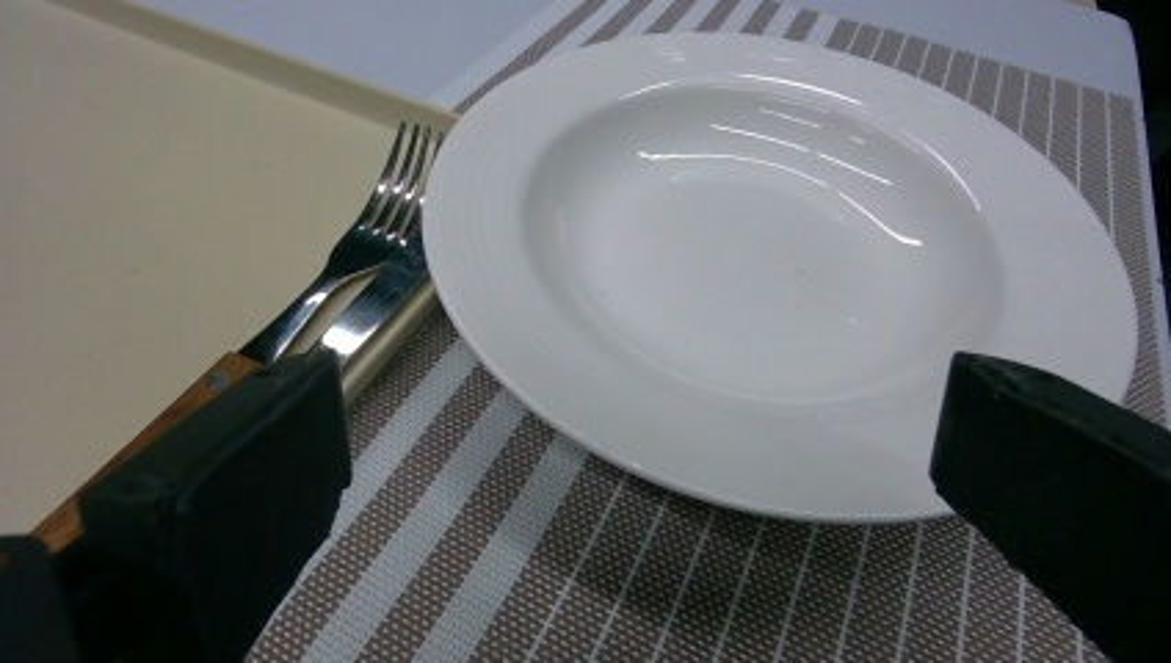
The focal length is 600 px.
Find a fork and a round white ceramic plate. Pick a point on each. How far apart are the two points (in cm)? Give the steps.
Fork: at (352, 263), depth ~ 20.6 cm
Round white ceramic plate: at (774, 250), depth ~ 21.4 cm
Difference in the image plane ~ 14.8 cm
Depth difference = 21.4 - 20.6 = 0.8 cm
Total distance = sqrt(difference in the image plane**2 + depth difference**2) = sqrt(14.8**2 + 0.8**2) = 14.8 cm
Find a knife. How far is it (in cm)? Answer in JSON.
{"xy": [360, 330], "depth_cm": 18.6}
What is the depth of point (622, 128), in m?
0.234
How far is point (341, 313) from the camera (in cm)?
19.1
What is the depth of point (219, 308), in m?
0.195
